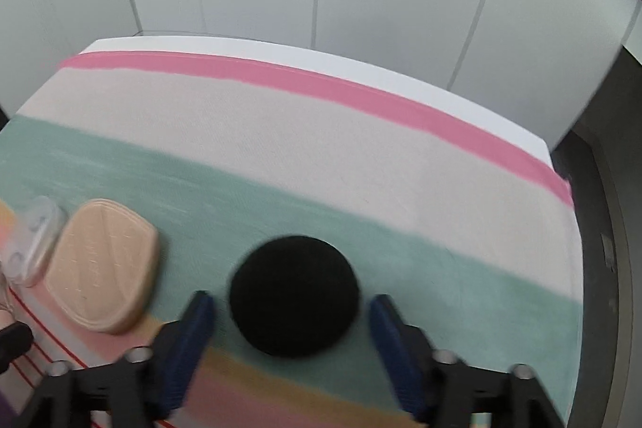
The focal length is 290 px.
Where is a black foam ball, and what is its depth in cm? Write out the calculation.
Pixel: (293, 292)
Endpoints: (237, 325), (350, 268)
Size in pixels = √((350 − 237)² + (325 − 268)²) = 127 px
Actual size ≈ 5.2 cm
Depth = focal length × actual size ÷ size in pixels = 290 × 5.2 ÷ 127 = 11.9 cm
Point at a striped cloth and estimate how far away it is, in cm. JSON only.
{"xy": [230, 153], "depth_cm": 16.2}
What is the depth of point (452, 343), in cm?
11.2
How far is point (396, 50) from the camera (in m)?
0.73
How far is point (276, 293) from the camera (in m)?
0.11
